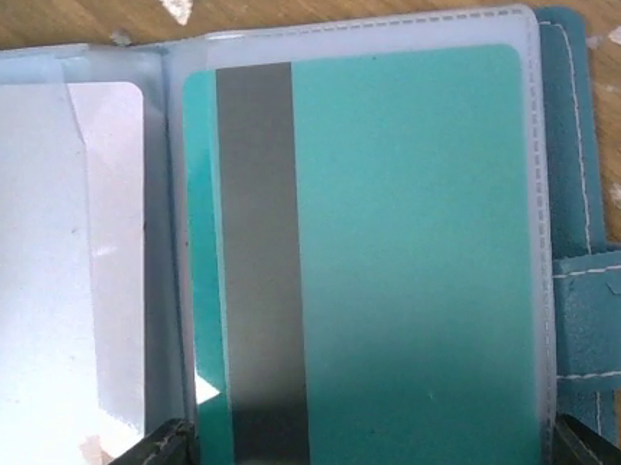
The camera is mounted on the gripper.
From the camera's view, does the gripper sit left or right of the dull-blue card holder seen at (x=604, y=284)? left
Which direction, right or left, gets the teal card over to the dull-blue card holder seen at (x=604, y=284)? right
